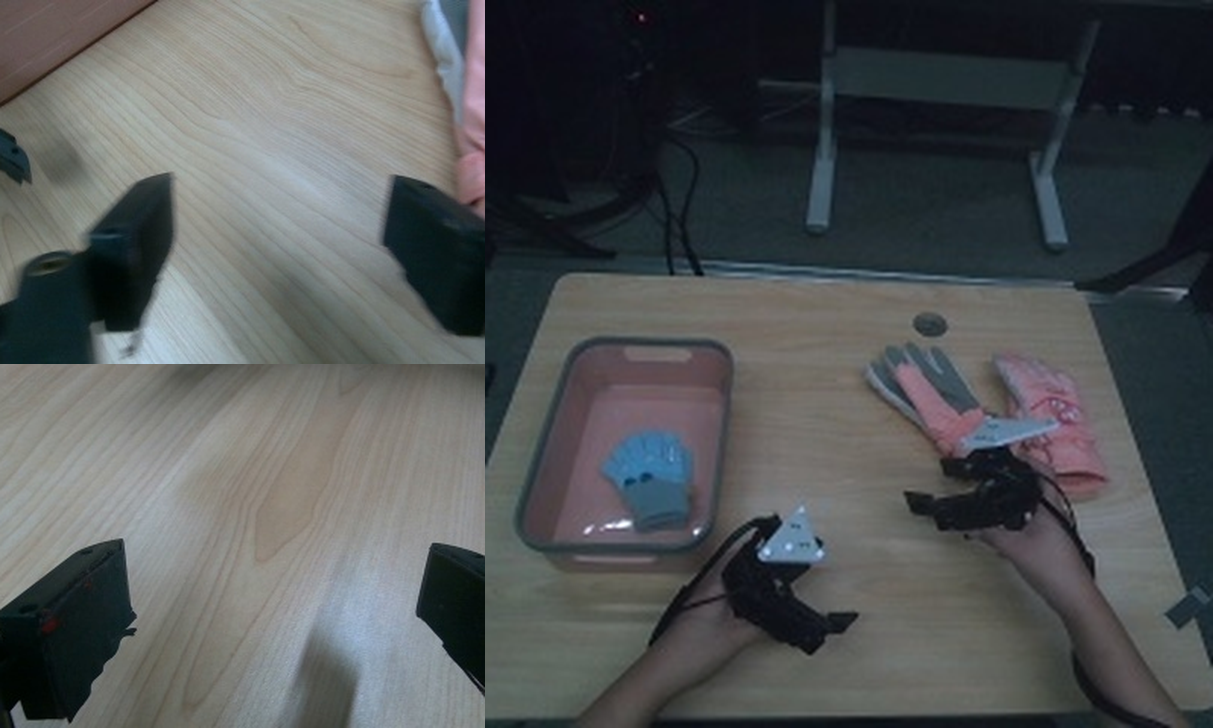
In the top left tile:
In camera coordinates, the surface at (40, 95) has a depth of 24.4 centimeters.
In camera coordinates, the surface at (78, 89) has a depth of 23.9 centimeters.
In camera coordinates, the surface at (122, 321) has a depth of 6.7 centimeters.
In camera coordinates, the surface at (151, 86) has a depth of 22.6 centimeters.
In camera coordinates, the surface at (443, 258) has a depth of 7.1 centimeters.
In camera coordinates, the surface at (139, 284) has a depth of 6.6 centimeters.
